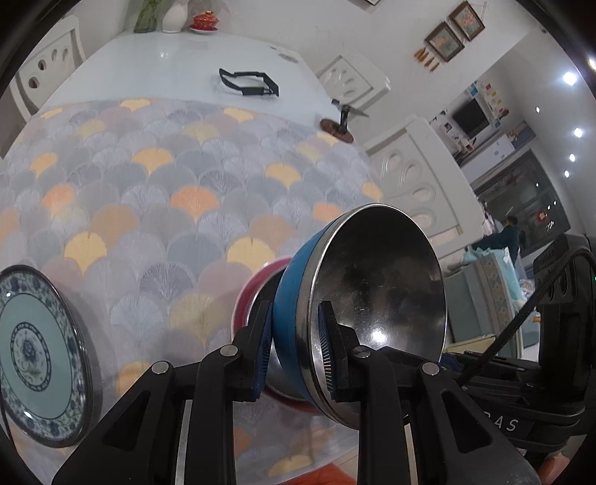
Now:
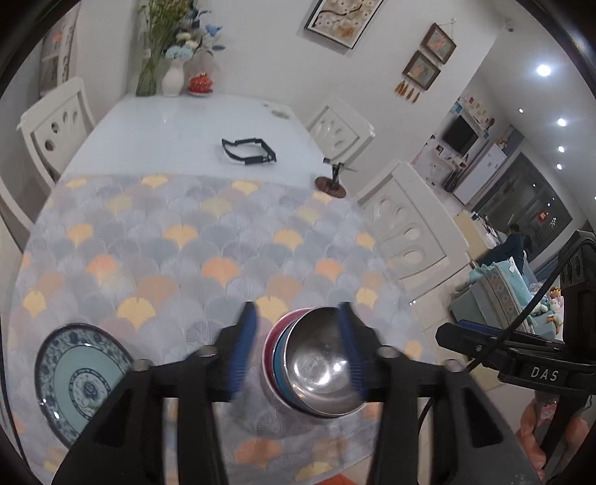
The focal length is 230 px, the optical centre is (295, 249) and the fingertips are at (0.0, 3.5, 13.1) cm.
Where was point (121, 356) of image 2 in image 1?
[59, 306]
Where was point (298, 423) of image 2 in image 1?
[276, 408]
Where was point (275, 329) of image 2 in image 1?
[254, 280]
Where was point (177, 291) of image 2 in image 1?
[137, 225]
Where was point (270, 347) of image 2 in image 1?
[246, 303]
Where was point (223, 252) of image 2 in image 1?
[200, 180]
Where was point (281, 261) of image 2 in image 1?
[272, 198]
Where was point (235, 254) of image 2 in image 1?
[216, 183]
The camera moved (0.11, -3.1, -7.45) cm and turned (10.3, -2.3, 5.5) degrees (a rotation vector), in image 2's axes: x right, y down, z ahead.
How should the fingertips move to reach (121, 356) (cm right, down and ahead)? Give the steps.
In image 1: (59, 306)
Lens distortion: too large to triangulate
Estimated depth ~ 18.3 cm
Right of the camera ~ -19.6 cm
Down from the camera ~ 12.0 cm
From the fingertips = (right, down, depth) - fingertips = (-19.6, 12.0, 18.3) - (0.0, 3.5, 13.1) = (-19.6, 8.5, 5.2) cm
Between the fingers? no
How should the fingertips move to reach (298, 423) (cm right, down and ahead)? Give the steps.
In image 1: (276, 408)
Lens distortion: too large to triangulate
Estimated depth ~ 23.6 cm
Right of the camera ~ 0.5 cm
Down from the camera ~ 22.5 cm
From the fingertips = (right, down, depth) - fingertips = (0.5, 22.5, 23.6) - (0.0, 3.5, 13.1) = (0.5, 19.0, 10.5) cm
Between the fingers? no
